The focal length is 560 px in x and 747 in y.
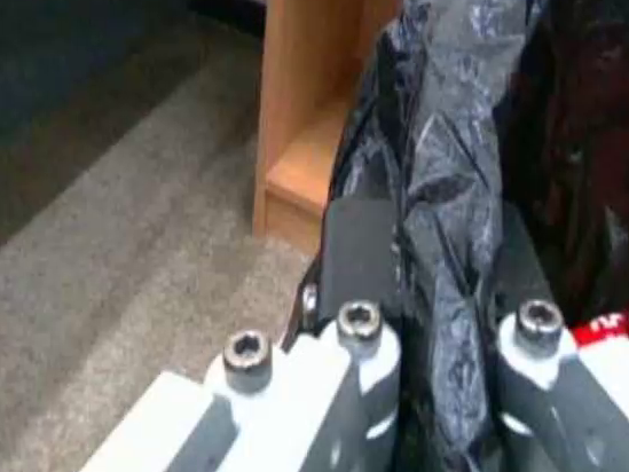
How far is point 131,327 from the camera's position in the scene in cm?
59.6

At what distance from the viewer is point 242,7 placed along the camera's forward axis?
1.019 meters

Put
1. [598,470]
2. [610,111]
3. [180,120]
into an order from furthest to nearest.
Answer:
1. [180,120]
2. [610,111]
3. [598,470]

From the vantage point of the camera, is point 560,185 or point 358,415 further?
point 560,185

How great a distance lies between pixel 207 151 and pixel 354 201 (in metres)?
0.690

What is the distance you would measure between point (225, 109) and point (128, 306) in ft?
1.068

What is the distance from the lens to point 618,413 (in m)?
0.073

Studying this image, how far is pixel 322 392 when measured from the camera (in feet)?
0.272

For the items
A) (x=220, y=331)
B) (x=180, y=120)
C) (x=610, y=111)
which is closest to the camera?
(x=610, y=111)

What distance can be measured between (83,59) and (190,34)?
0.541m

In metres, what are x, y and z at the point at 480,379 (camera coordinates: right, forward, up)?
(0.027, 0.090, -0.017)

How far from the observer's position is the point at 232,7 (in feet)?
3.363

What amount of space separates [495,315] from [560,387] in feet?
0.054

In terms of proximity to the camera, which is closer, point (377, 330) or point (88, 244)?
point (377, 330)

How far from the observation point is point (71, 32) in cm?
45.0

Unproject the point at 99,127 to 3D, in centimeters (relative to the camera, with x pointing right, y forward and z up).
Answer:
(-29.5, 79.3, 11.3)

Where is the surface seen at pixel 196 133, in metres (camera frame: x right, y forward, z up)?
(-0.167, 0.815, 0.111)

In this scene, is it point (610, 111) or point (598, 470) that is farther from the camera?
point (610, 111)

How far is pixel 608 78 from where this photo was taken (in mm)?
176

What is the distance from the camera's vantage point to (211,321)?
61.1 cm

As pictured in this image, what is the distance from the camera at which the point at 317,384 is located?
8.4cm

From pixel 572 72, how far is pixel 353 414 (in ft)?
0.428

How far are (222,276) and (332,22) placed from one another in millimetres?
263
